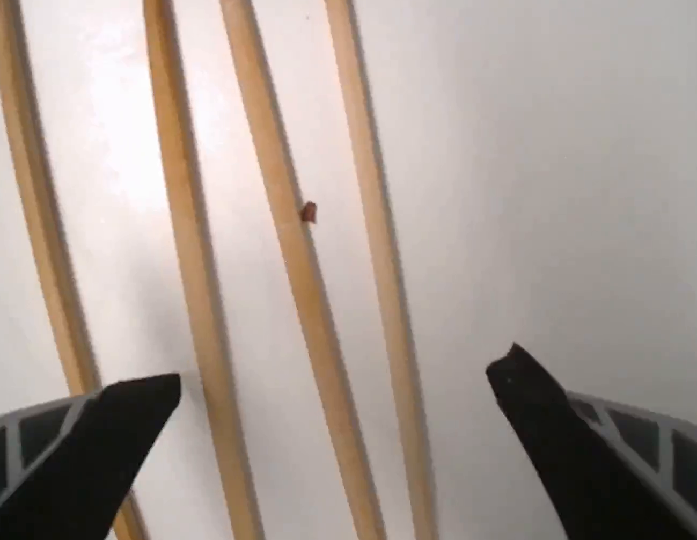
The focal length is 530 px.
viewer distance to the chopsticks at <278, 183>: 11.9 cm
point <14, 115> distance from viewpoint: 11.3 cm
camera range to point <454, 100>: 11.8 cm
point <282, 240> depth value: 12.2 cm
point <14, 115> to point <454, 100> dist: 10.3 cm
